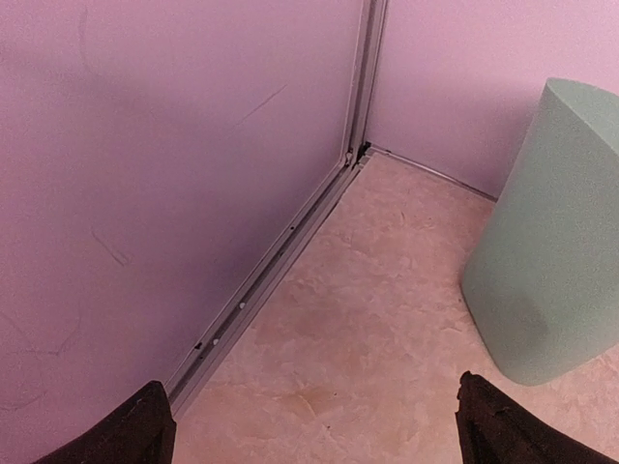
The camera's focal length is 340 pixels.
the point at 205,45 or the point at 454,272 farther away:
point at 454,272
viewer distance to the point at 578,69 (mm):
324
distance camera to the point at 344,364 (mm):
323
the point at 414,410 camera distance (mm):
292
